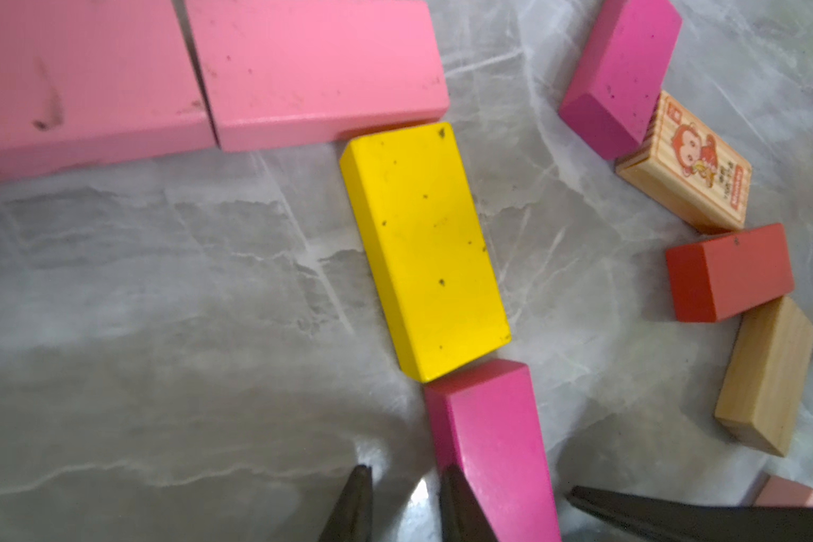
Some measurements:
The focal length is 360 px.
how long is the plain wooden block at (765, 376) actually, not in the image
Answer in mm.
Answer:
~64 millimetres
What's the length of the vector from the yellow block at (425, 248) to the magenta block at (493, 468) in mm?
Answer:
~58 millimetres
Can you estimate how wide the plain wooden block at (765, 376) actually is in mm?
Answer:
~33 millimetres
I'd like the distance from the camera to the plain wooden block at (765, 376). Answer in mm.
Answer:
~149 millimetres
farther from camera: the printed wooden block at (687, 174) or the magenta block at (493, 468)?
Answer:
the printed wooden block
